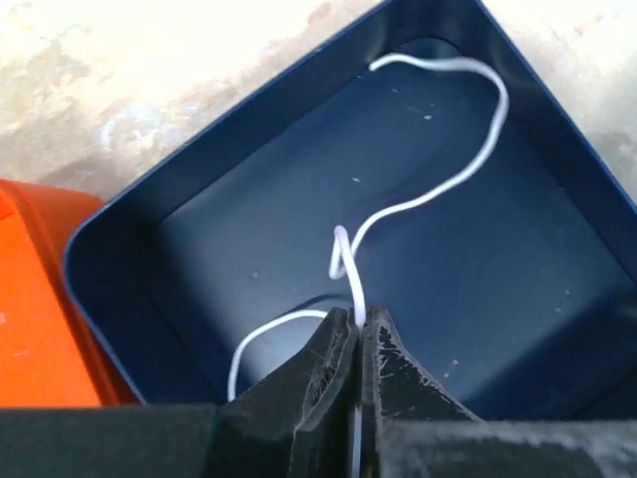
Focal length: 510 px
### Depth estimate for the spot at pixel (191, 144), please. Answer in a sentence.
The spot at pixel (191, 144) is at a depth of 19.0 centimetres.

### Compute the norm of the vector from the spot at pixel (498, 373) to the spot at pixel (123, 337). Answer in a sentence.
The 3D distance between the spot at pixel (498, 373) and the spot at pixel (123, 337) comes to 15.8 centimetres.

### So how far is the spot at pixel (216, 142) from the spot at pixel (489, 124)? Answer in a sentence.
The distance from the spot at pixel (216, 142) to the spot at pixel (489, 124) is 12.0 centimetres.

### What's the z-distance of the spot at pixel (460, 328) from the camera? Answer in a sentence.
Relative to the camera, the spot at pixel (460, 328) sits at a depth of 22.8 centimetres.

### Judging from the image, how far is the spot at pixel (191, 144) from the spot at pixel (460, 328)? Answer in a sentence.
The real-world distance between the spot at pixel (191, 144) and the spot at pixel (460, 328) is approximately 13.8 centimetres.

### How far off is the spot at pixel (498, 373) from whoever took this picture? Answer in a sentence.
The spot at pixel (498, 373) is at a depth of 22.5 centimetres.

